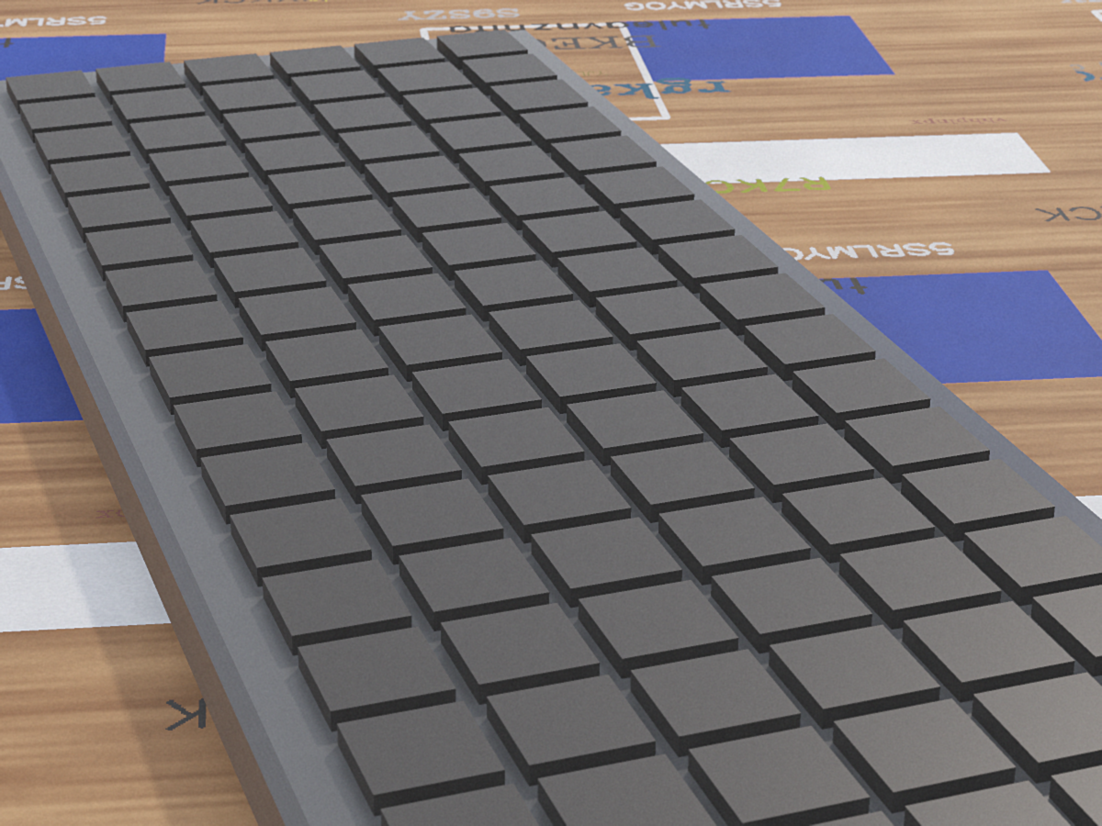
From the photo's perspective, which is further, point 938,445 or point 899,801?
point 938,445

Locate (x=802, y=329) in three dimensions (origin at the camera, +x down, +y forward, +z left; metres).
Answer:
(-0.014, 0.411, -0.041)

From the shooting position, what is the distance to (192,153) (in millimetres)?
486

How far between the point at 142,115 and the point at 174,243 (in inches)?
2.83

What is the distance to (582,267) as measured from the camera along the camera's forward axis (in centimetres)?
43.5

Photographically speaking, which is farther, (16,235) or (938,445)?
(16,235)

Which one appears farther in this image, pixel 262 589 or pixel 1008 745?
pixel 262 589

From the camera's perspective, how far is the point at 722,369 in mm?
396

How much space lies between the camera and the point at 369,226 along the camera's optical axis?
17.79 inches

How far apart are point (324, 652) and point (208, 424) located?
7.0 centimetres

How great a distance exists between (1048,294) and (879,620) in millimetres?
155

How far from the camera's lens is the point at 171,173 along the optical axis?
476 millimetres

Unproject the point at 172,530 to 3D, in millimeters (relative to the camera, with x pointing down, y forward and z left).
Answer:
(17, 353, 53)

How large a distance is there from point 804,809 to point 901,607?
0.162 feet

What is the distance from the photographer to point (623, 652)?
12.52 inches

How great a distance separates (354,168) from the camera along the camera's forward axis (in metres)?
0.488

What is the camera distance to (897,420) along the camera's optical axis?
0.380m
